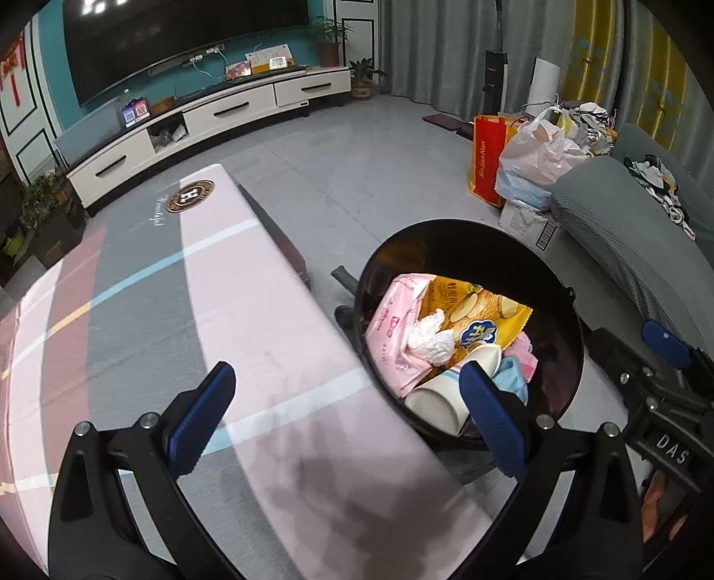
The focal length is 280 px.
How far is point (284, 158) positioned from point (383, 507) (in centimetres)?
142.8

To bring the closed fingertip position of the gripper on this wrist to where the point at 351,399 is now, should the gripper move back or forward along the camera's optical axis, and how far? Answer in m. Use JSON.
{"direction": "forward", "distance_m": 0.046}

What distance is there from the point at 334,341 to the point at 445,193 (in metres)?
1.017

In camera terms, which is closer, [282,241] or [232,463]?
[232,463]

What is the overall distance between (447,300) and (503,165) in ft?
2.464

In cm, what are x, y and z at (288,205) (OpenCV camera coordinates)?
(-22.2, -31.1, 101.0)

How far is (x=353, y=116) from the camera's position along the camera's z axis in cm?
164.2

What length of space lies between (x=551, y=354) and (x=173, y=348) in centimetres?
36.6

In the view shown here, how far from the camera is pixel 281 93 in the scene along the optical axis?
1.431m

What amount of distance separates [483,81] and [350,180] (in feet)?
4.519

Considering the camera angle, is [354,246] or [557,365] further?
[354,246]

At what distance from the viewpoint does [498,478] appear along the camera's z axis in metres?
0.421

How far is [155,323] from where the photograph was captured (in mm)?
216

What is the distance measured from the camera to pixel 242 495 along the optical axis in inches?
5.26

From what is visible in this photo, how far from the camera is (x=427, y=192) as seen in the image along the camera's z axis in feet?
3.397

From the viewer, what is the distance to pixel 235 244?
10.77 inches

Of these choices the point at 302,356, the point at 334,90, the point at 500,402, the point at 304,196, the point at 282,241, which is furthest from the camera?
the point at 334,90

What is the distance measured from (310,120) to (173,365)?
185.4cm

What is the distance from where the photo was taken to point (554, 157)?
55.7cm

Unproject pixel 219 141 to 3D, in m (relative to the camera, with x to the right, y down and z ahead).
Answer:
(-0.824, -0.946, 1.463)

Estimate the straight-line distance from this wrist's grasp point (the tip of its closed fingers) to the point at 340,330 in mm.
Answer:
185

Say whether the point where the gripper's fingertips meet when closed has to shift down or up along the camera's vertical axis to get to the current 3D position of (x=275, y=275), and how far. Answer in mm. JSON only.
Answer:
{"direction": "up", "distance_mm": 45}

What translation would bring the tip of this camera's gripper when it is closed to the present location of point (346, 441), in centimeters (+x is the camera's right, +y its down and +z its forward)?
(0.0, 6.7, 2.9)

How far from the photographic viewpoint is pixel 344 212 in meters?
0.967

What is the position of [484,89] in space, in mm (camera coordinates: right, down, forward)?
(811, -1153, 1137)

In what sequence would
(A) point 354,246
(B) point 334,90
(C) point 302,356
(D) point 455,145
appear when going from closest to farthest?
(C) point 302,356, (A) point 354,246, (D) point 455,145, (B) point 334,90

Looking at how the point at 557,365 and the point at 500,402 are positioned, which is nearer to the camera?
the point at 500,402
